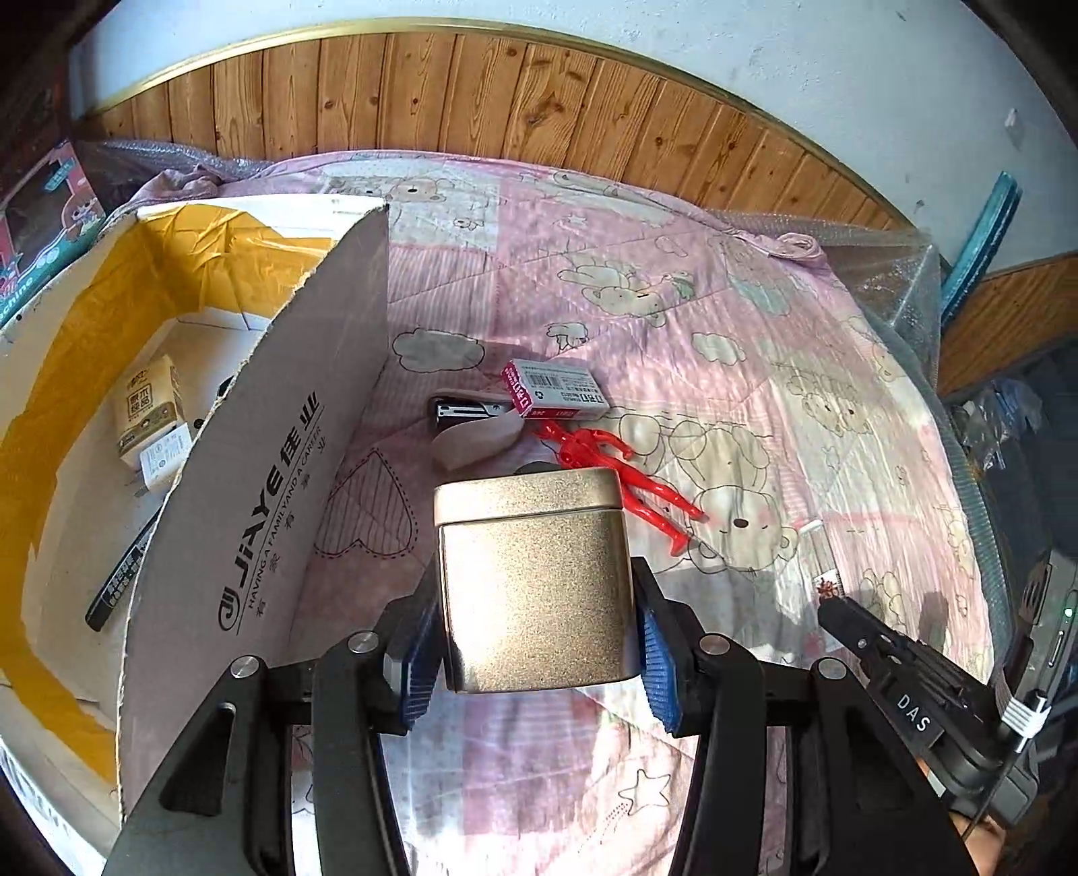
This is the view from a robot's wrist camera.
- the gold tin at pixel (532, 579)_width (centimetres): 4
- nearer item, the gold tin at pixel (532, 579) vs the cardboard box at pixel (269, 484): gold tin
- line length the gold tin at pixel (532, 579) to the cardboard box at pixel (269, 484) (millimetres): 113
